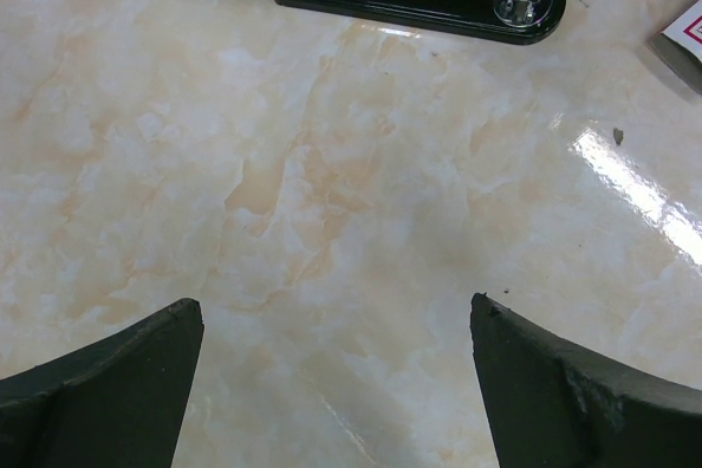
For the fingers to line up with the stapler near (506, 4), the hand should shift 8.4 cm right.
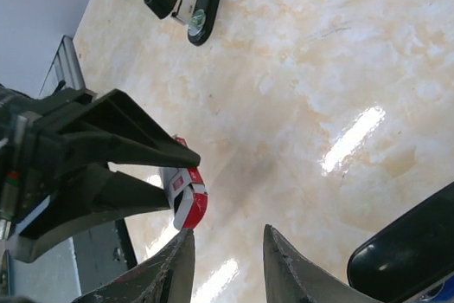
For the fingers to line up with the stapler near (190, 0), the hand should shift 4.3 cm left.
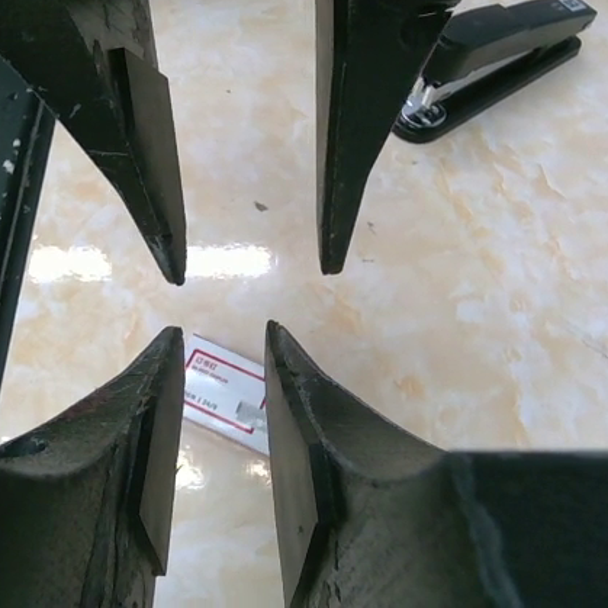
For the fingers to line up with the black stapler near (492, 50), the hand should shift 14.6 cm right.
